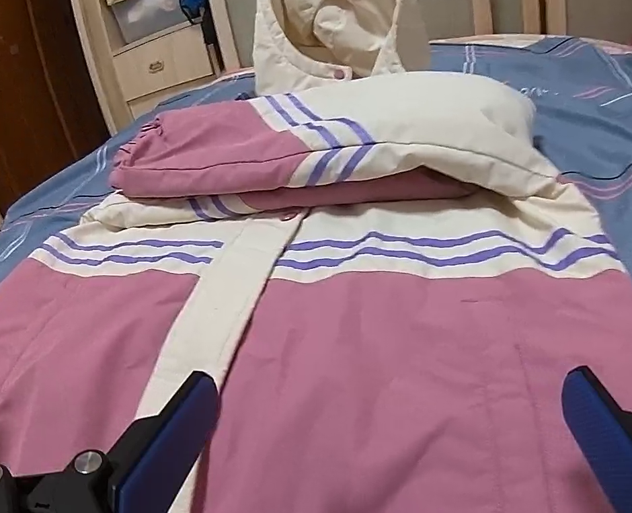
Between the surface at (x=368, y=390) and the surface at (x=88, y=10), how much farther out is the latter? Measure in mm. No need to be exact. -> 1004
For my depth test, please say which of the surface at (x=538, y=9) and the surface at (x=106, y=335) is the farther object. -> surface at (x=538, y=9)
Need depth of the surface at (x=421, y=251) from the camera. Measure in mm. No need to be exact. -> 261
